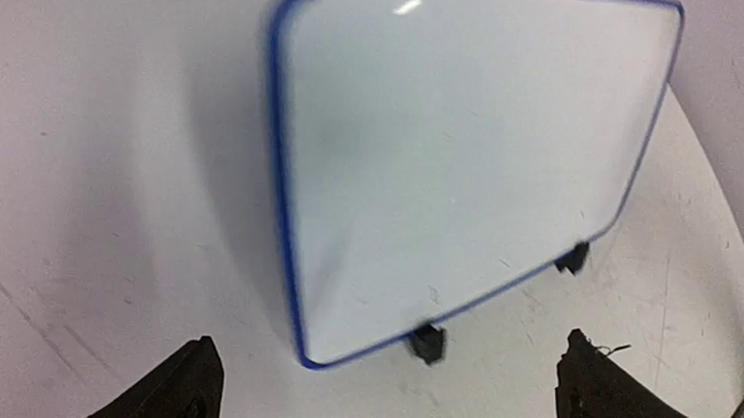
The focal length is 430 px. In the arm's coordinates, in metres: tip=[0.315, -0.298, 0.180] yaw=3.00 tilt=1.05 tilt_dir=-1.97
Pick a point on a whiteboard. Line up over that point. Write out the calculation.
Whiteboard: at (462, 118)
Where the gripper would land: (275, 373)
Gap right in the picture ≈ 0.044 m
Gap up in the picture ≈ 0.100 m
Picture right, in the arm's axes = (cos(yaw), sin(yaw)) = (cos(3.00), sin(3.00)) = (-0.990, 0.141)
Picture up, in the arm's axes = (-sin(yaw), cos(yaw)) = (-0.141, -0.990)
Move = gap right × picture right + gap up × picture up = 0.044 × (-0.990, 0.141) + 0.100 × (-0.141, -0.990) = (-0.058, -0.093) m
New position = tip + move = (0.315, -0.298) + (-0.058, -0.093) = (0.257, -0.391) m
Length of the move = √((-0.058)² + (-0.093)²) = 0.110 m
Lined up before the move (within 0.02 m)? 0.110 ≥ 0.02, so no
